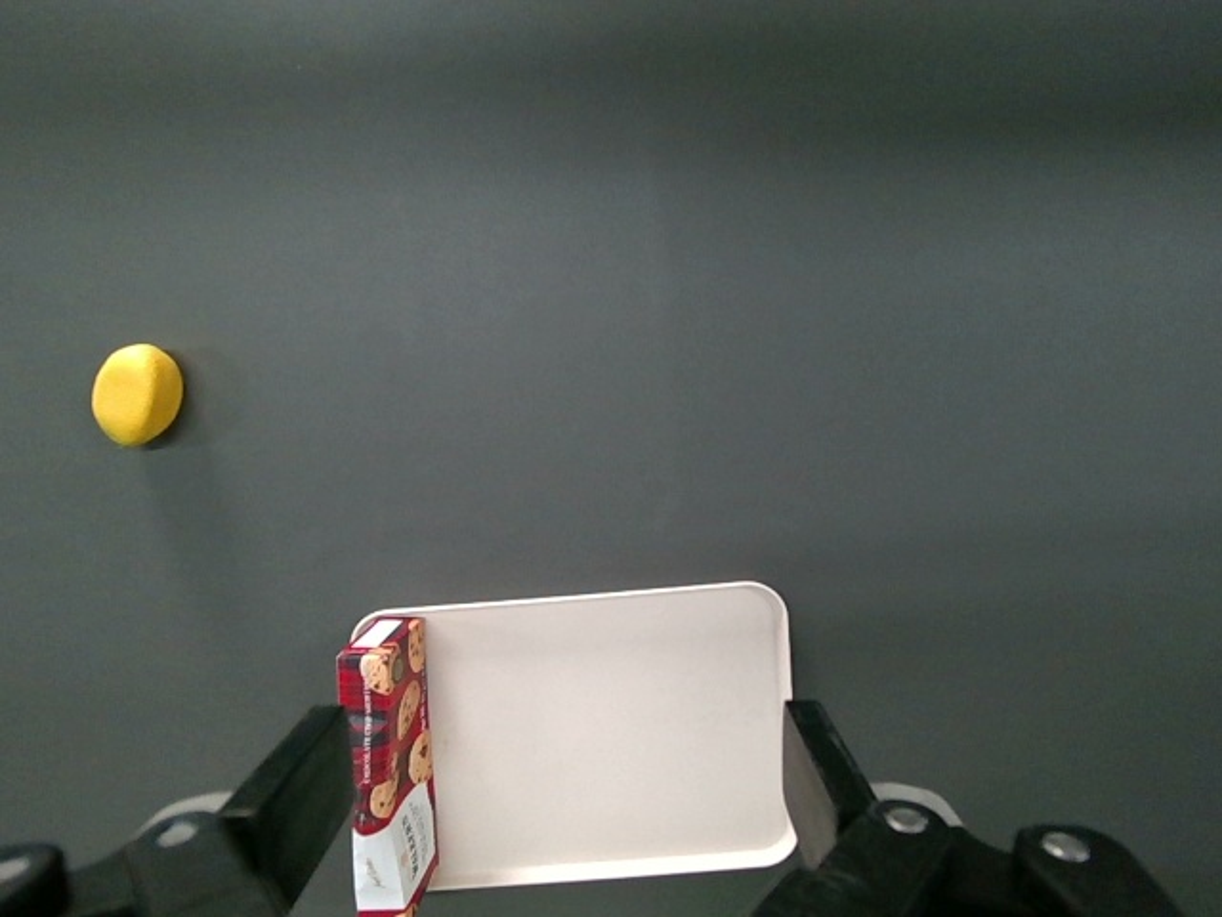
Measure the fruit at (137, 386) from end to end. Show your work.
Actual size ≈ 8.2 cm
Edge pixels: (137, 344), (137, 446)
Apparent size = 446 - 344 = 102 px
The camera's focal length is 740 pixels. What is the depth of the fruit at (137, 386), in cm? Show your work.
Distance = focal length × actual size / apparent size = 740 × 8.2 / 102 = 59.5 cm
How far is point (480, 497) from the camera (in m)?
0.63
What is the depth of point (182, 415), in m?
0.62
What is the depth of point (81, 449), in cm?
63.1
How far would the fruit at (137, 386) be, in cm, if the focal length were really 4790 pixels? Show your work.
Distance = focal length × actual size / apparent size = 4790 × 8.2 / 102 = 385.1 cm
